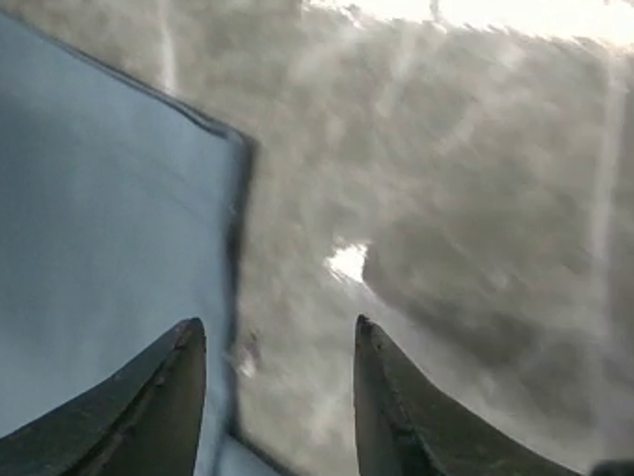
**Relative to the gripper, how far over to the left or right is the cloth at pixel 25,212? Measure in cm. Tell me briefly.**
Probably 8.4 cm left.

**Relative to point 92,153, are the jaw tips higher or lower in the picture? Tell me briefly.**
The jaw tips are lower in the picture.

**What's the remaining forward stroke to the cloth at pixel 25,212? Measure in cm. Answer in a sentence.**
The cloth at pixel 25,212 is 7.5 cm ahead.

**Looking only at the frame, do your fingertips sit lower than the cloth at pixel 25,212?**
Yes.

